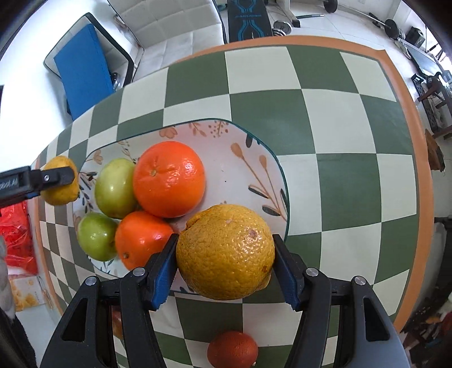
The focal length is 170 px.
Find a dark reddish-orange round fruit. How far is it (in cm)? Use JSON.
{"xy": [168, 174], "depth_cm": 12.0}
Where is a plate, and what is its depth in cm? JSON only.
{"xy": [243, 173], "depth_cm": 15.2}
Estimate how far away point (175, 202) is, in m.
0.125
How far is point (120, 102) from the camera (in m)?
0.204
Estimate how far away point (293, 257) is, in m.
0.086
